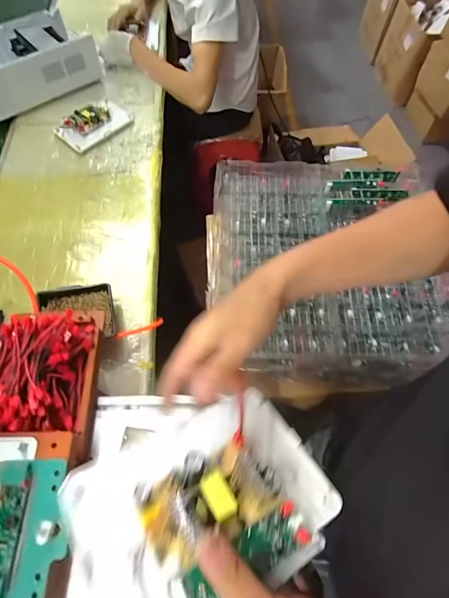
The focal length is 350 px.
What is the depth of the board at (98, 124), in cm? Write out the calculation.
Opposite edges: (63, 142), (120, 107)
Actual size ≈ 18.1 cm
Size in the image = √((120 - 63)² + (142 - 107)²) = 67 px
Depth = focal length · actual size / size in the image = 350 · 18.1 / 67 = 94.6 cm
